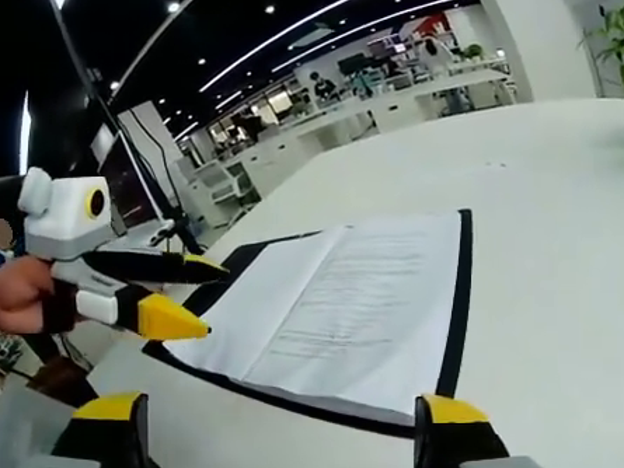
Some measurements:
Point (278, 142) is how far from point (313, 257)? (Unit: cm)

The real-world distance between point (313, 257) and point (278, 142) is approximately 270.0cm.

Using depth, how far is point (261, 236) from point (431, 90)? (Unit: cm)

Point (431, 90) lies at a distance from point (261, 236) of about 216.6cm.

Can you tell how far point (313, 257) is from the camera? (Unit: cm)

From the viewpoint of this photo, point (313, 257) is 44.6cm away.

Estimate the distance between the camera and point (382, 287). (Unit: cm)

The distance between the camera and point (382, 287) comes out to 31.1cm.

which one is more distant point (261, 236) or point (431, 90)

When point (261, 236) and point (431, 90) are compared by camera distance, the farther is point (431, 90).

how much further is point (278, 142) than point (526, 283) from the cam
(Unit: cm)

Point (278, 142) sits deeper in the scene than point (526, 283), by 270.9cm.

